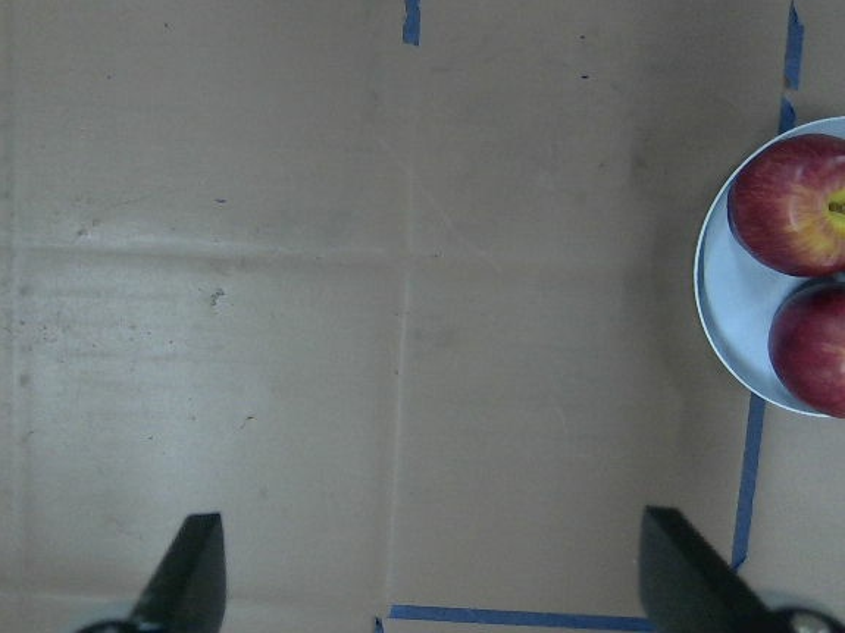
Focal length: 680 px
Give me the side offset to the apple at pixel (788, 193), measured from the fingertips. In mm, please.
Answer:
It's 200 millimeters to the right.
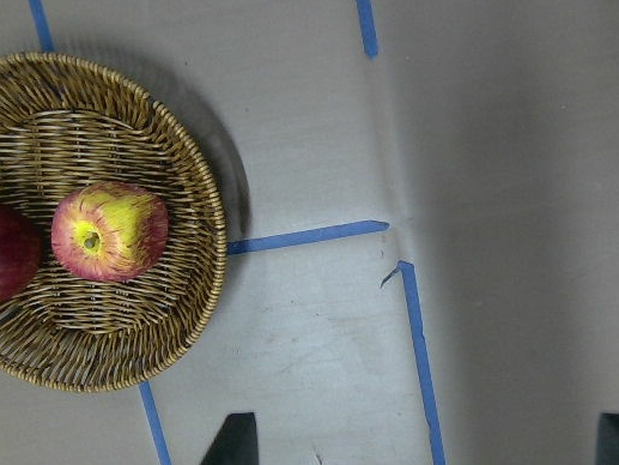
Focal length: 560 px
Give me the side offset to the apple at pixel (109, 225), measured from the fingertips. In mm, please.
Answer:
It's 189 millimeters to the left.
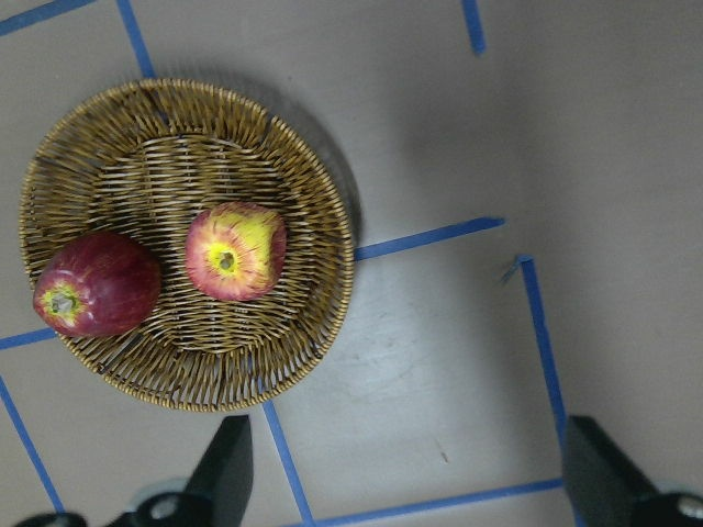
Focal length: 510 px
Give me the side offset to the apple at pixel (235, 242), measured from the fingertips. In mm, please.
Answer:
It's 96 millimeters to the left.
